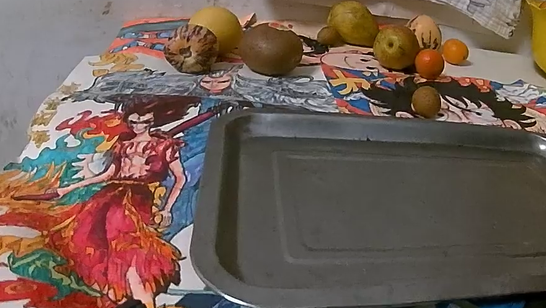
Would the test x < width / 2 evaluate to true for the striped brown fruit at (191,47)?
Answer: yes
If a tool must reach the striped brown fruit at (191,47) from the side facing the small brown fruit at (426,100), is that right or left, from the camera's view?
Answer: right
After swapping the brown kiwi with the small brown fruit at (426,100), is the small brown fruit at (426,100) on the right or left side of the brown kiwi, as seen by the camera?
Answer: left
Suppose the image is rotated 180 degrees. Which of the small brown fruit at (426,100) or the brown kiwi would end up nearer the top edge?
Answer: the small brown fruit
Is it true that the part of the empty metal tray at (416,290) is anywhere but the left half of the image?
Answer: yes
